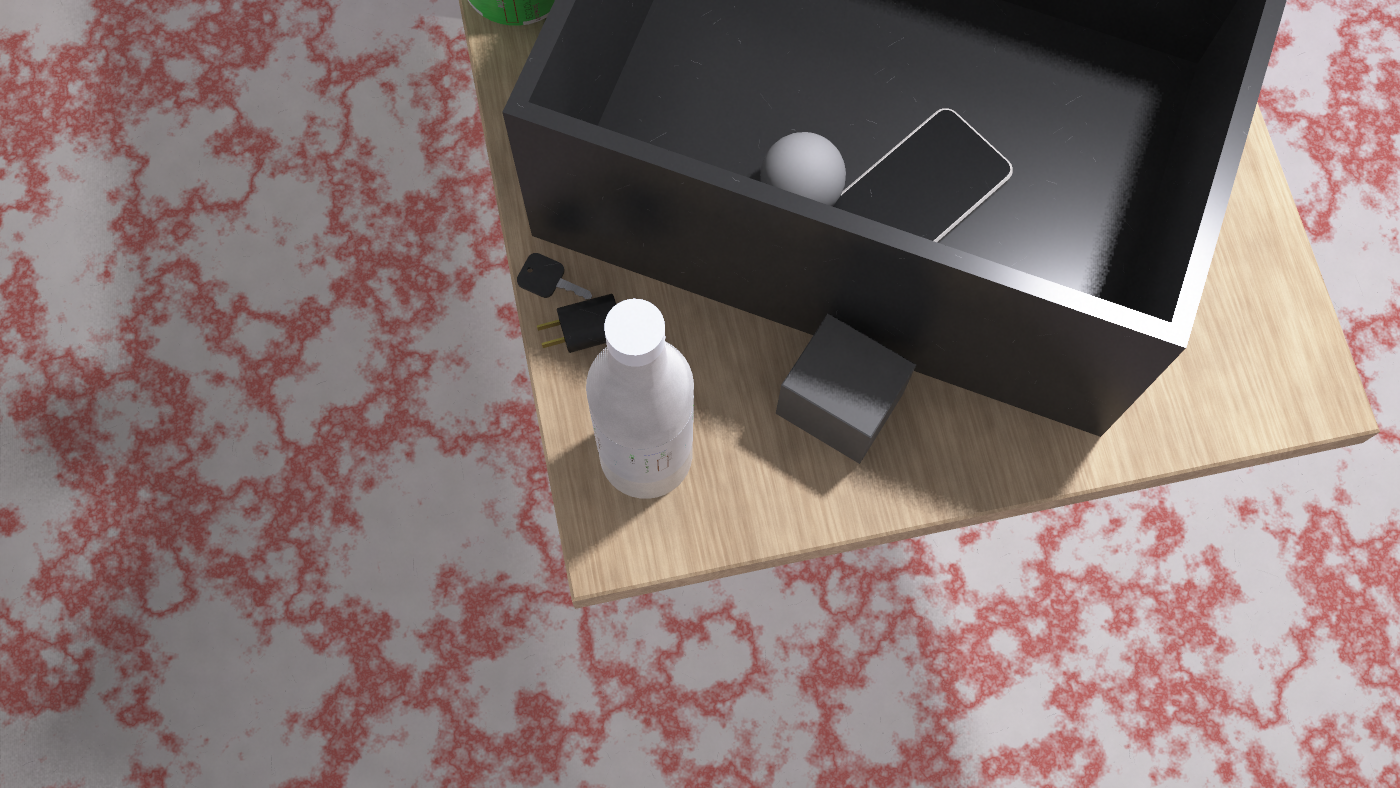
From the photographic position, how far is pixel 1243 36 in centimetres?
89.1

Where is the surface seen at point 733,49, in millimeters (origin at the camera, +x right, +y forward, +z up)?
(24, 1035, 243)

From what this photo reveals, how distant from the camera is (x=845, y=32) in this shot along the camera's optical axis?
1.040 meters

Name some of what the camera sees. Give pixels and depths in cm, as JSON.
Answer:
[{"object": "phone", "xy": [929, 179], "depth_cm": 99.6}, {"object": "box", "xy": [843, 388], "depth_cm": 89.7}]

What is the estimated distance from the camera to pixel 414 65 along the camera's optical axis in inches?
80.26

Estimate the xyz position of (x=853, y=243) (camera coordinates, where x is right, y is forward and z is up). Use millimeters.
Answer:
(86, 821, 84)

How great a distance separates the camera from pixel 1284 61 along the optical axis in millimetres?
2055

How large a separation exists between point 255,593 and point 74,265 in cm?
51.9

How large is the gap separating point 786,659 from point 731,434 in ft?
2.934

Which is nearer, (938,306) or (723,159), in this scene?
(938,306)

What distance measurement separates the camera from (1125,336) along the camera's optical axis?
0.804 metres

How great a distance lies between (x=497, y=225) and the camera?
1964mm

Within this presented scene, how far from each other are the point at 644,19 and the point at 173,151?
1.171 meters

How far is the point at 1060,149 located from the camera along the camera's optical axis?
1013mm

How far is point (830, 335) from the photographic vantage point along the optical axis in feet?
2.977

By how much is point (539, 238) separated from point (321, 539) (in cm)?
95.8

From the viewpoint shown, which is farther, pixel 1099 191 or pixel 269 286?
pixel 269 286

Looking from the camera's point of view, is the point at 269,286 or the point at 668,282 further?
the point at 269,286
